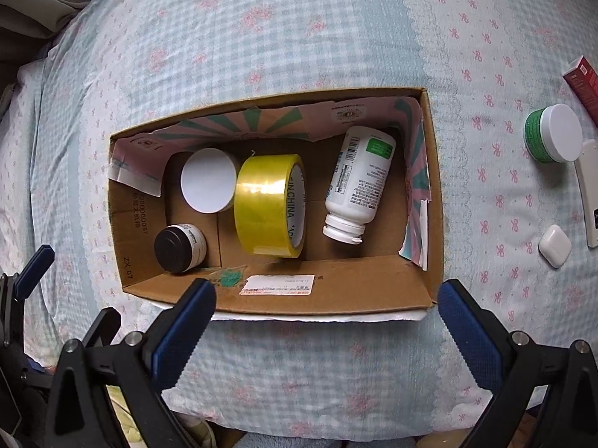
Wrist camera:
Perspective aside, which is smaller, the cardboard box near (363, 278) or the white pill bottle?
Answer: white pill bottle
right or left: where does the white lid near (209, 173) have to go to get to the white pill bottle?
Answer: right
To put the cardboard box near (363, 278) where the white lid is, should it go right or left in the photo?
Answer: left
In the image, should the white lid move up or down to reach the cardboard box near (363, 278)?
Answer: down
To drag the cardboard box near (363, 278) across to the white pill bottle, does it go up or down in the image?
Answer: up
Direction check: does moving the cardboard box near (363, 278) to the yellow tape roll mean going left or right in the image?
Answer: left
